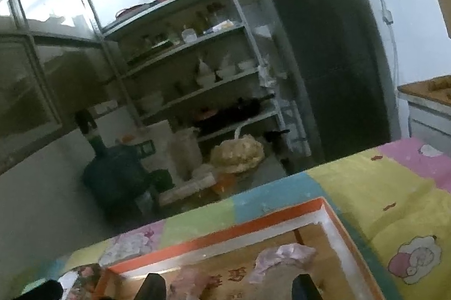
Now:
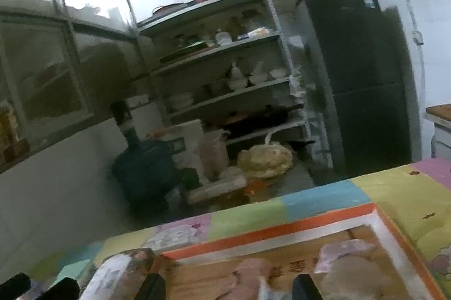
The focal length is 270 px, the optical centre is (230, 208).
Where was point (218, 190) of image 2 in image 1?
[189, 190]
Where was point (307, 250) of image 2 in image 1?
[249, 256]
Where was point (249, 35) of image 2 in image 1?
[213, 29]
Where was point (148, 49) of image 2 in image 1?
[115, 53]
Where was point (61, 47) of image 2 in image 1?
[24, 62]
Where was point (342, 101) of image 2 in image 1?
[313, 88]
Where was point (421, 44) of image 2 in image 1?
[390, 23]
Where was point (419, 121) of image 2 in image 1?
[395, 100]
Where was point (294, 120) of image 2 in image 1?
[267, 111]
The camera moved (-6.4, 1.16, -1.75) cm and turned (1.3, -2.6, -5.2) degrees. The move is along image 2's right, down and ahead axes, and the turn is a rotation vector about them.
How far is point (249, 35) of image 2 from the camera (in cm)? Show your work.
In image 1: (213, 29)
Lens distortion: too large to triangulate
Depth ≈ 170.2 cm
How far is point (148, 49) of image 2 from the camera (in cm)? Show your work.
In image 1: (115, 53)
Lens distortion: too large to triangulate
Depth ≈ 187.8 cm
